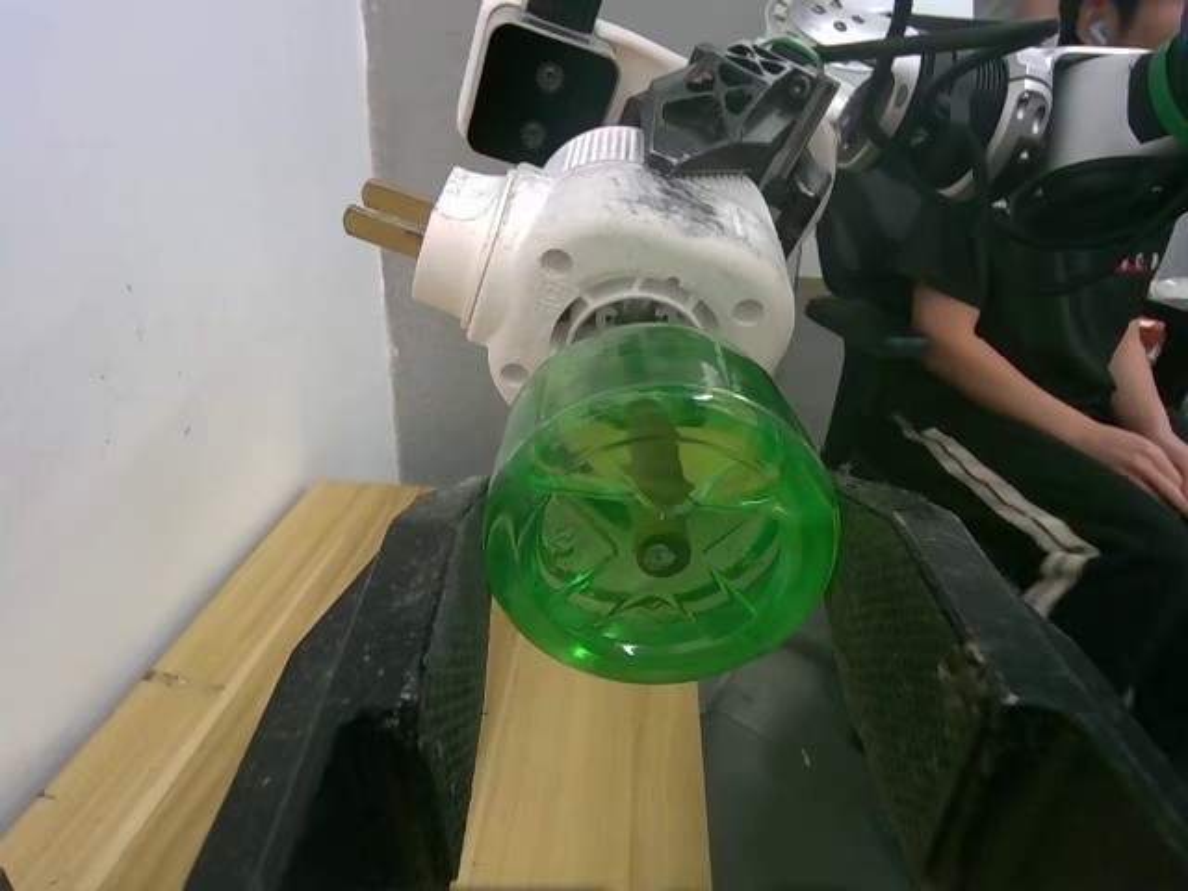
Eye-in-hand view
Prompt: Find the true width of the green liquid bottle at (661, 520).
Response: 4.1 cm

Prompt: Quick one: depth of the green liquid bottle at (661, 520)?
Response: 9.0 cm

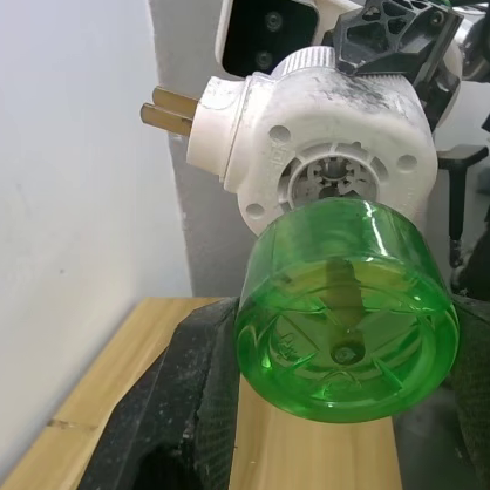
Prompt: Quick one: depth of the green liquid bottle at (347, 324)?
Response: 8.8 cm

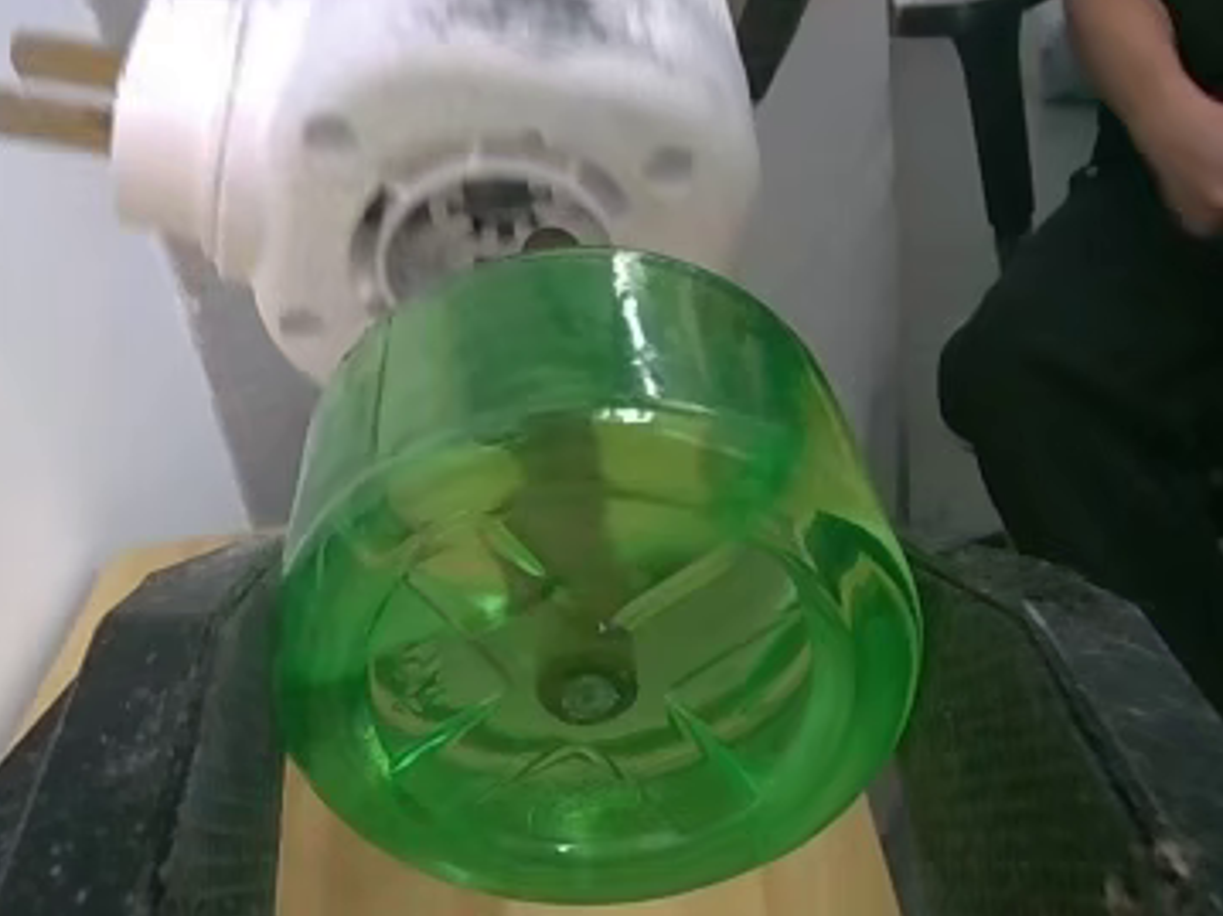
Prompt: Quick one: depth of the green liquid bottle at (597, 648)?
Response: 9.1 cm

